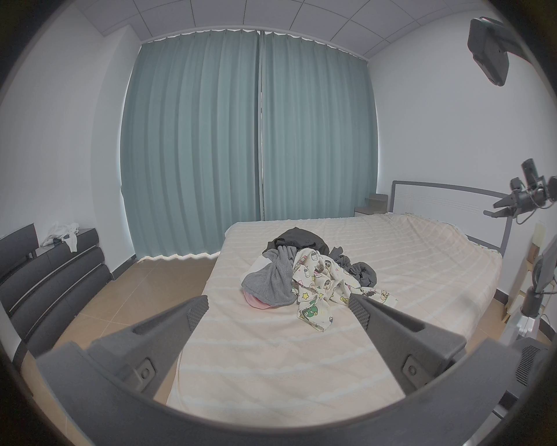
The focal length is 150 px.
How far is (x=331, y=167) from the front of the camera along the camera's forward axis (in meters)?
1.741

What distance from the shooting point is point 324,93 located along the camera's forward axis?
1.473 metres

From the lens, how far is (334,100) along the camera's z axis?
151.9cm

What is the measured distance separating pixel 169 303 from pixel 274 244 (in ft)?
3.294

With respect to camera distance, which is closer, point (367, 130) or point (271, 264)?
point (271, 264)

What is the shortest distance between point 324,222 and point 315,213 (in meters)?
0.474

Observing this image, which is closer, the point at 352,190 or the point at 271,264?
the point at 271,264

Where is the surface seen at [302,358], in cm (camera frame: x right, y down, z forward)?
(5.3, 29.6, 25.5)

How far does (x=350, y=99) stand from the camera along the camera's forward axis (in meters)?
1.557

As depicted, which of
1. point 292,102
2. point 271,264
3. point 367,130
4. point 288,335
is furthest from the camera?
point 367,130

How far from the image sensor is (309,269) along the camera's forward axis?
19.99 inches

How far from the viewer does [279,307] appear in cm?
42.2

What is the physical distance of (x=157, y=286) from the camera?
105.8 centimetres

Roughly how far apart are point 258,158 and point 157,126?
46.49 inches

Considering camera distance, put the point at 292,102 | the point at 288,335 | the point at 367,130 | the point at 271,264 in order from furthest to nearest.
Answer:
1. the point at 367,130
2. the point at 292,102
3. the point at 271,264
4. the point at 288,335

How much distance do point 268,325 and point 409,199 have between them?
2.005 m

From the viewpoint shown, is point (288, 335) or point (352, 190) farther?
point (352, 190)

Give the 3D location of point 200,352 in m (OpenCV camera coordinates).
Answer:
(-0.181, 0.300, 0.255)

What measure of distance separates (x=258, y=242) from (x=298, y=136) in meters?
1.307

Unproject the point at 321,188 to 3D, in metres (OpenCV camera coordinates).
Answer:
(0.525, -0.424, 1.774)

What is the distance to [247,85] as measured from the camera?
1.267m

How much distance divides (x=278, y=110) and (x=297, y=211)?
1.177 meters

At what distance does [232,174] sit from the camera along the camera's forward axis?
1.504 meters
